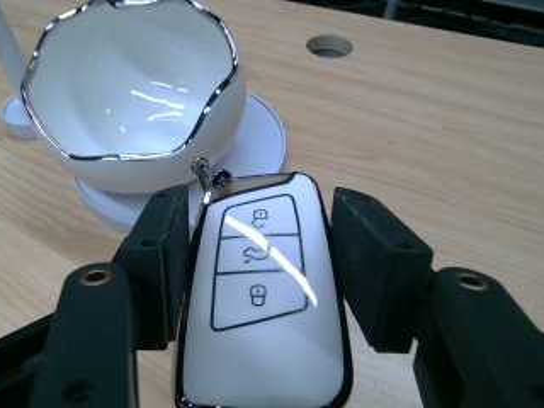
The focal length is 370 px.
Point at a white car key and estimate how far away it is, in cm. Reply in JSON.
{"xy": [264, 356], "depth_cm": 6.9}
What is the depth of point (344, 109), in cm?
33.0
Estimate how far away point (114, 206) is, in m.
0.254
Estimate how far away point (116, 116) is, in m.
0.272
